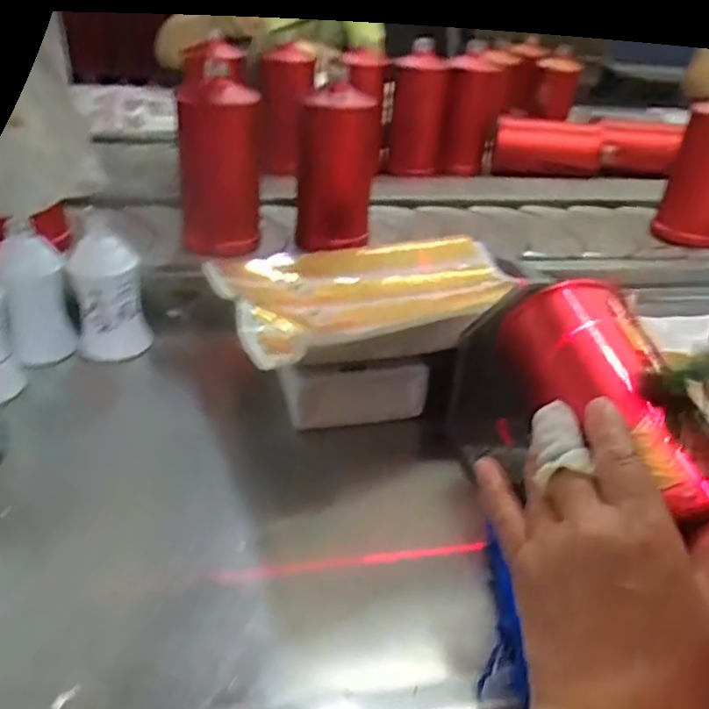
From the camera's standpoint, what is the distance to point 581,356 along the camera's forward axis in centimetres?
36.2

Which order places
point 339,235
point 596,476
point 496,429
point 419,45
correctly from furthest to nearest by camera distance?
1. point 419,45
2. point 339,235
3. point 496,429
4. point 596,476

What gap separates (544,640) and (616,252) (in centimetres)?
61.7

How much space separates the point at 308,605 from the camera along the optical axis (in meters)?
0.351

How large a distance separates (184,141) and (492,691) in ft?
1.848

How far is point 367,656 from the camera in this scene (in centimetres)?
32.5

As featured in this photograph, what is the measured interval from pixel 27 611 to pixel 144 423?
17.8 centimetres

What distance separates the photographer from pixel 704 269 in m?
0.769

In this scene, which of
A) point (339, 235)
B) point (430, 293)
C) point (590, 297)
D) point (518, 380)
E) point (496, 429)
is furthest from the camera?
point (339, 235)

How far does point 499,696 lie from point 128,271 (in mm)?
429

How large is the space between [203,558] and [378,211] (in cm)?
57.4

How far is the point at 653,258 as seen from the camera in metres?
0.773

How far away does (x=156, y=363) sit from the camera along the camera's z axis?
56.8cm

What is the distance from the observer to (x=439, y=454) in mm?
477

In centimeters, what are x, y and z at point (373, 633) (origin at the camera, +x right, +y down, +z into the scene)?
(1.0, 15.0, 33.8)

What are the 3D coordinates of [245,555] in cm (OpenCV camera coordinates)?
(-6.5, 11.9, 37.3)

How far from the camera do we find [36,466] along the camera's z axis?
444mm

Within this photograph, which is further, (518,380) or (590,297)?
(518,380)

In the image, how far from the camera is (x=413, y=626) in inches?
13.44

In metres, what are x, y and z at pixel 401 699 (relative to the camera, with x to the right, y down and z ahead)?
(0.023, 0.168, 0.306)

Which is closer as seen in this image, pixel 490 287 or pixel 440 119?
pixel 490 287

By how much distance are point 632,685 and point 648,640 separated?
1.7 centimetres

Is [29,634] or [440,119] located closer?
[29,634]
